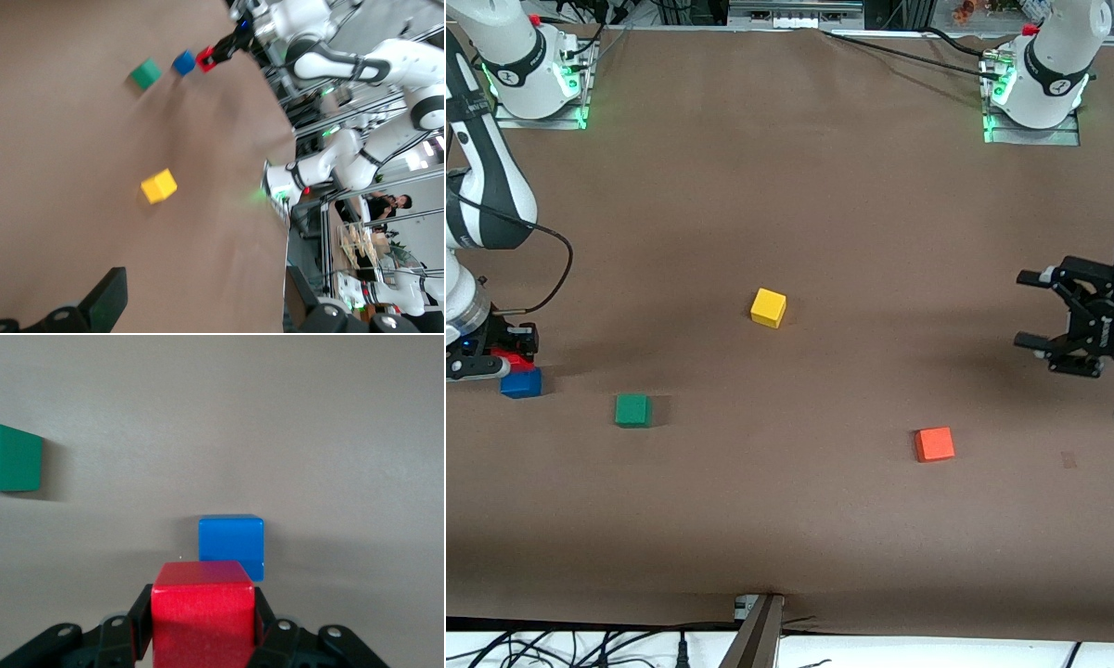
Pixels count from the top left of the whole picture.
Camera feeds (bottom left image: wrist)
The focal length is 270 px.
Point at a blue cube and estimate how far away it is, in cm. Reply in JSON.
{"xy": [230, 545], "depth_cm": 20.9}
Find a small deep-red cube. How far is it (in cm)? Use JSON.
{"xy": [202, 613], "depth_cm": 13.8}
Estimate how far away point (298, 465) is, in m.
0.253
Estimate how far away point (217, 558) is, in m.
0.208
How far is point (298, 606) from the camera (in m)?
0.258
